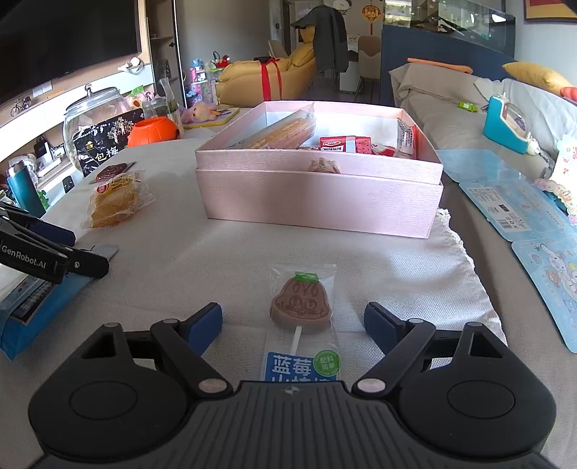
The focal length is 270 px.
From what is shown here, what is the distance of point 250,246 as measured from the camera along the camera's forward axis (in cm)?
20.7

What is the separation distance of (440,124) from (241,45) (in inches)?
151.93

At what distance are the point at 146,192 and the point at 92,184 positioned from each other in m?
0.173

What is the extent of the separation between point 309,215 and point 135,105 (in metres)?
0.729

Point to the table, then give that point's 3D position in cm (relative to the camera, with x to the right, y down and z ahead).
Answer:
(415, 285), at (8.3, 2.8, 16.8)

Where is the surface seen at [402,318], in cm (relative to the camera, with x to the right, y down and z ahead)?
(6.7, 4.5, 14.9)

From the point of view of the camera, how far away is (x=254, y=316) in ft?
0.519

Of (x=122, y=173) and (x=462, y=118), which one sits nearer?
(x=122, y=173)

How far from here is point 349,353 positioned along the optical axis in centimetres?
13.5

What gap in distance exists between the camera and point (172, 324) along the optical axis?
8.6cm

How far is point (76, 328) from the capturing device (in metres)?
0.144

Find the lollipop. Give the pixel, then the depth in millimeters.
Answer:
(301, 307), 152 millimeters

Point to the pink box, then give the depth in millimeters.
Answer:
(317, 202), 203 millimeters

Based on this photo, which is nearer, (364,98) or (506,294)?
(506,294)

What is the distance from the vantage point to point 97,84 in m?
1.375

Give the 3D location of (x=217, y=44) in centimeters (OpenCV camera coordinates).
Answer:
(-100.8, -269.1, 280.1)

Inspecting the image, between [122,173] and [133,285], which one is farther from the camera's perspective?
[122,173]

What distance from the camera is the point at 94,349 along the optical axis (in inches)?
2.46

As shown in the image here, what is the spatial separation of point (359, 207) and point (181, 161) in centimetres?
27.5

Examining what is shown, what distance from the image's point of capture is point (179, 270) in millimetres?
189
